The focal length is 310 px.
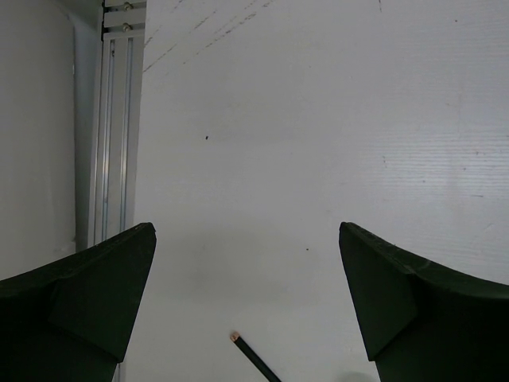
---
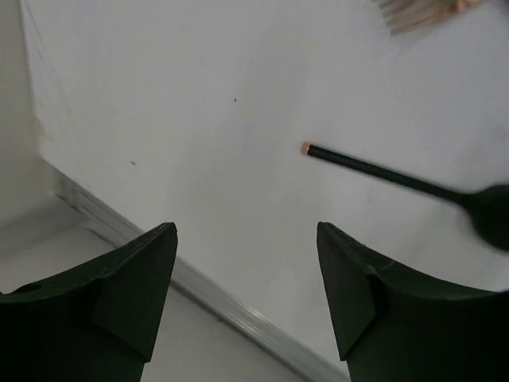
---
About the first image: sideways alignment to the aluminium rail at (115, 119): 190 mm to the left
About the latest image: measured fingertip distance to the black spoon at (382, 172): 139 mm
